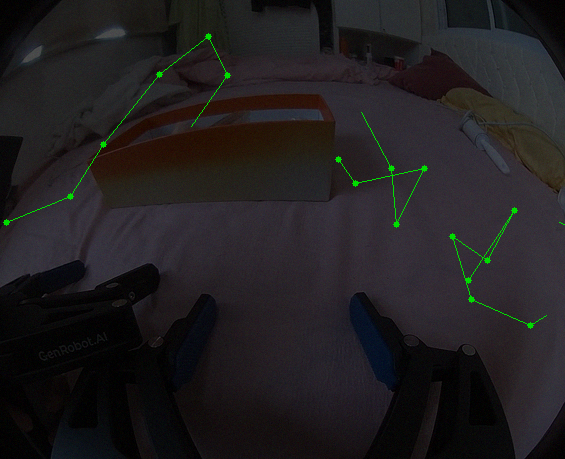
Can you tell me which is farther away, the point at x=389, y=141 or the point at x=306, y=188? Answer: The point at x=389, y=141
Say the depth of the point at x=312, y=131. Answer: Approximately 0.122 m
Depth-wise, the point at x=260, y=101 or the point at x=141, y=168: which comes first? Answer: The point at x=141, y=168
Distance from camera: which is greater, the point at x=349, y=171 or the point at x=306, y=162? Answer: The point at x=349, y=171
